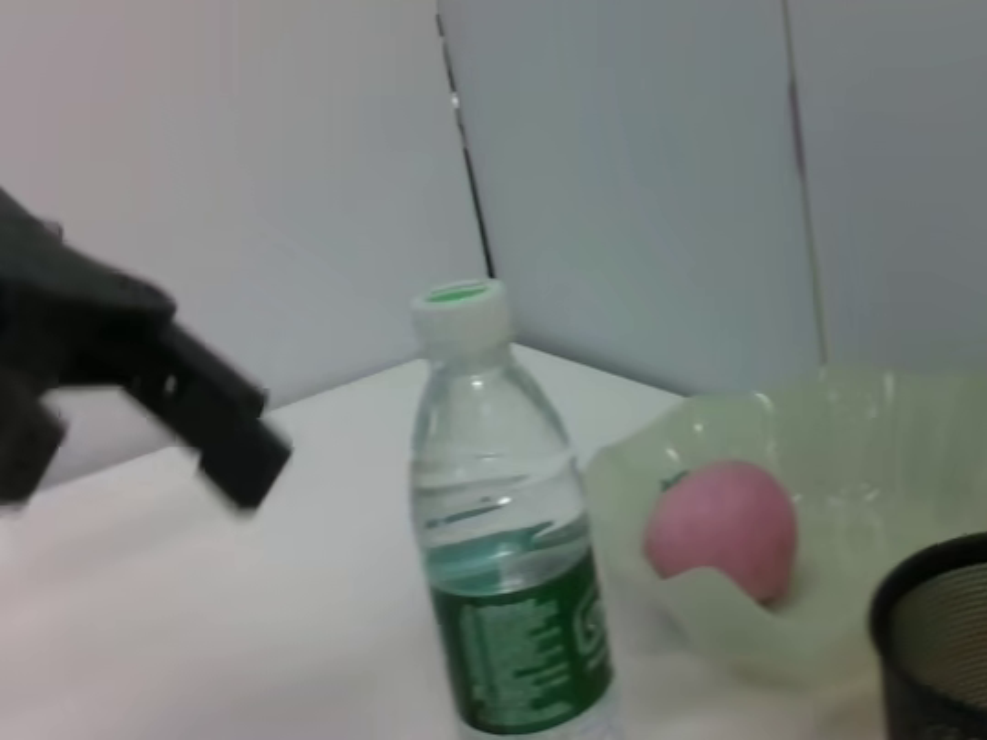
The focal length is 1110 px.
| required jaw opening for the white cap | 0.031 metres |
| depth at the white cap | 0.352 metres |
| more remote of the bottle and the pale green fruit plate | the pale green fruit plate |
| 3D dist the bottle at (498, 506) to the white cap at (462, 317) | 0.063 metres |
